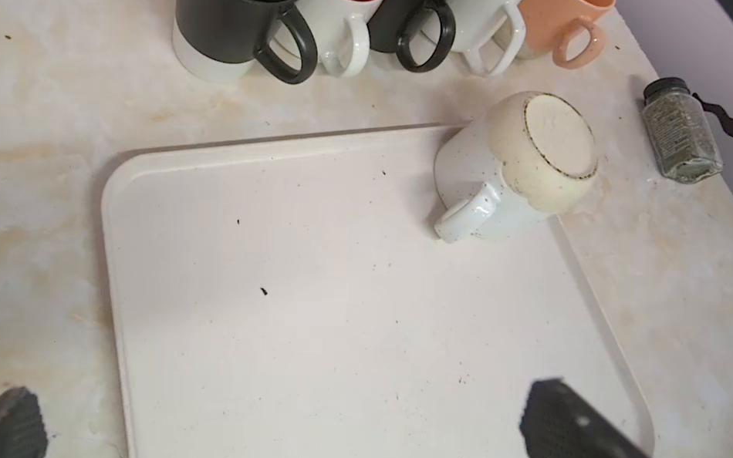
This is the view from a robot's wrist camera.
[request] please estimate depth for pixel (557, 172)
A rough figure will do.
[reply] 0.39 m
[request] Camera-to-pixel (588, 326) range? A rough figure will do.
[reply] 0.49 m
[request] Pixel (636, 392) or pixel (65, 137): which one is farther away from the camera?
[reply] Pixel (636, 392)
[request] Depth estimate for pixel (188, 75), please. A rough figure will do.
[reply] 0.37 m
